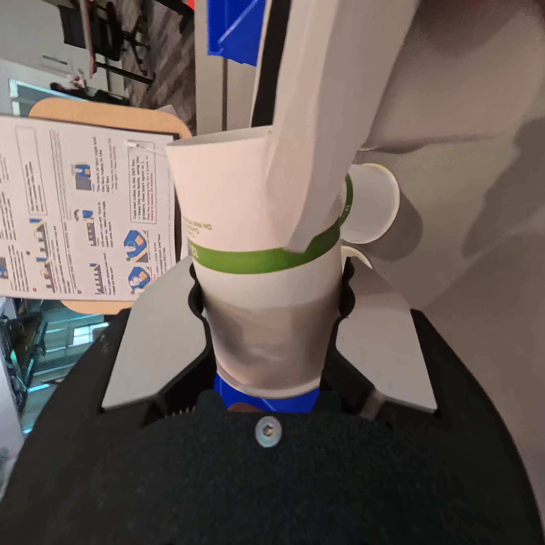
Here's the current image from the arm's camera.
<question>Please tell me the depth of the surface at column 447, row 282 as seen from the camera. (in meters) Tell me briefly.</question>
<answer>The surface at column 447, row 282 sits 0.211m from the camera.</answer>
<question>What's the camera depth reading for the surface at column 56, row 226 in meters? Use a full sentence.</question>
<answer>The estimated depth of the surface at column 56, row 226 from the camera is 0.370m.</answer>
<question>Range to the surface at column 387, row 377 in meters? Use a full sentence.</question>
<answer>In this image, the depth of the surface at column 387, row 377 is roughly 0.064m.</answer>
<question>Please compute the straight-line distance between the surface at column 387, row 377 and the surface at column 261, row 133. (in meters) Use a full sentence.</question>
<answer>A straight line from the surface at column 387, row 377 to the surface at column 261, row 133 would be 0.099m long.</answer>
<question>Can you see whether the surface at column 16, row 16 or the surface at column 191, row 197 is farther from the camera? Use a full sentence.</question>
<answer>Of the surface at column 16, row 16 and the surface at column 191, row 197, the one with the larger depth is the surface at column 16, row 16.</answer>
<question>From the camera's point of view, which is nearer: the surface at column 261, row 133 or the surface at column 536, row 233? Use a full sentence.</question>
<answer>Of the surface at column 261, row 133 and the surface at column 536, row 233, the shallower in depth is the surface at column 261, row 133.</answer>
